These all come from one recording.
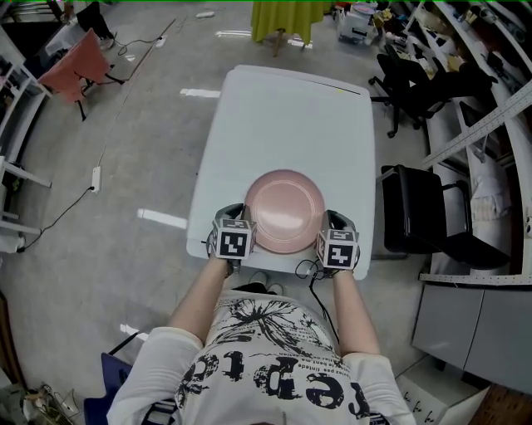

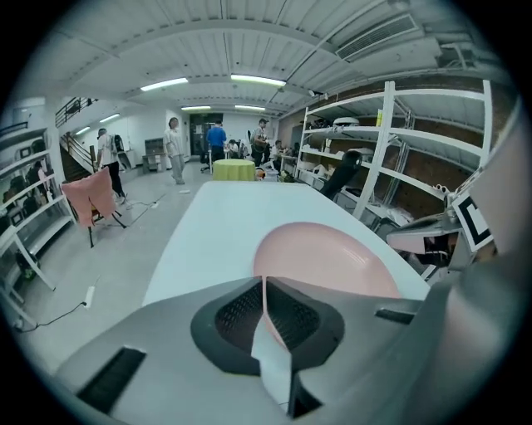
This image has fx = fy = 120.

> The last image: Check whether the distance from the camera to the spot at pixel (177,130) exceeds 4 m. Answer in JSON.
{"answer": false}
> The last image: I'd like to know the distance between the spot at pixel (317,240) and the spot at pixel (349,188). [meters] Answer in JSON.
{"answer_m": 1.70}
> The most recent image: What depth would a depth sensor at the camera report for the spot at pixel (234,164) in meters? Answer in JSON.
{"answer_m": 1.63}
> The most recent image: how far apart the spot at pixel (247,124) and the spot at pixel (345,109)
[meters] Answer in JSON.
{"answer_m": 5.43}
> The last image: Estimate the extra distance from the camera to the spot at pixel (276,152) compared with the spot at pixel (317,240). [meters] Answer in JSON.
{"answer_m": 3.93}
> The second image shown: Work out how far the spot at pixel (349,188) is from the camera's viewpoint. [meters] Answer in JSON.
{"answer_m": 1.54}
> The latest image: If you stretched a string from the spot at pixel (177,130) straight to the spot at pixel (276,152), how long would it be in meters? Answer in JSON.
{"answer_m": 3.11}
